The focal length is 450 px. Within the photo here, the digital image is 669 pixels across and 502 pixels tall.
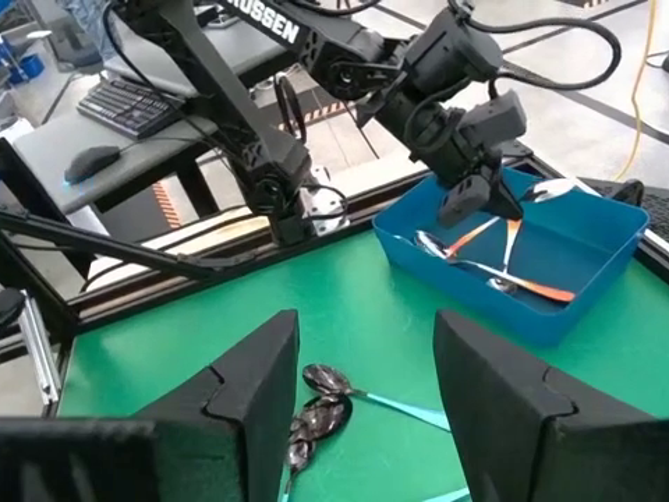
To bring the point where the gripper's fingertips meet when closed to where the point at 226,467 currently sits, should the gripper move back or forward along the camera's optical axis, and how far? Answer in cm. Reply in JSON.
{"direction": "back", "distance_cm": 5.3}

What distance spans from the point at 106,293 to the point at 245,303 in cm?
23.5

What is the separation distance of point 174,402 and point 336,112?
2.95 m

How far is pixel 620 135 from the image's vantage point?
213.1 centimetres

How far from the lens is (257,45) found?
99.0 cm

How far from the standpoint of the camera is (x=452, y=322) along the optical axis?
0.10 m

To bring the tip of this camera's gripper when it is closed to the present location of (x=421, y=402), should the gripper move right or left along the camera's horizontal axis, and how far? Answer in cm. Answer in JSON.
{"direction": "right", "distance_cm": 8.1}

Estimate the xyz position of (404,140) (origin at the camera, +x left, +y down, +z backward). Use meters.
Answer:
(-0.076, -0.120, -0.497)

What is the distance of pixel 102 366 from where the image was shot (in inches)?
23.44

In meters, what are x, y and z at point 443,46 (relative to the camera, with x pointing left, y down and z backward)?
(-0.104, -0.194, -0.435)

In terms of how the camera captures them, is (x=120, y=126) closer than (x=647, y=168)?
Yes

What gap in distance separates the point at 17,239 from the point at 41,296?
0.08 metres

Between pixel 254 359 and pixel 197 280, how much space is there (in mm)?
612

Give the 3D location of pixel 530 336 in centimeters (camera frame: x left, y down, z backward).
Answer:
(-20.3, 8.9, -47.7)

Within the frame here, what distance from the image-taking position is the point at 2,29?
5059mm

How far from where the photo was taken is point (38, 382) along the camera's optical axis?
56.6cm

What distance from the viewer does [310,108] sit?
9.729 feet

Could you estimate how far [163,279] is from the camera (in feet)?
2.25

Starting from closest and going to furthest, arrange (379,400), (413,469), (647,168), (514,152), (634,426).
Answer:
(634,426)
(413,469)
(379,400)
(514,152)
(647,168)

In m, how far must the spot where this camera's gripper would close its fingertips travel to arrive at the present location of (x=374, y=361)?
0.42

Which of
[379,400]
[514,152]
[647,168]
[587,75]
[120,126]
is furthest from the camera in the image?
[587,75]

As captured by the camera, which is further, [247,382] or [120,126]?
[120,126]

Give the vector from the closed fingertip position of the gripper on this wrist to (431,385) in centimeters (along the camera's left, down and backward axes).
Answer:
(-9.3, 12.1, -36.4)

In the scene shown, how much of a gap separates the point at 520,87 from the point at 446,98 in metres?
2.58

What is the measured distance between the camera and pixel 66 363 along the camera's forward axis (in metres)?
0.61

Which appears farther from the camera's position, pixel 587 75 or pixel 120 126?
pixel 587 75
